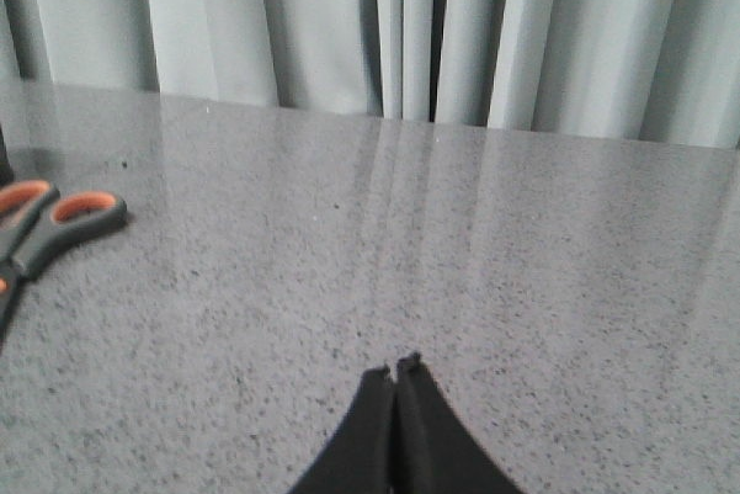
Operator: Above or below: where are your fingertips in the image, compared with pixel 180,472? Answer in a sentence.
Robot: In the image, the fingertips are above pixel 180,472.
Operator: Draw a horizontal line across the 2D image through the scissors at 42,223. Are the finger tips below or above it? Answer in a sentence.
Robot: In the 2D image, the finger tips are below the scissors at 42,223.
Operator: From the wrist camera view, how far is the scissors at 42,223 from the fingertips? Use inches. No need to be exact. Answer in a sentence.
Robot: The gap between the jaw tips and the scissors at 42,223 is about 12 inches.
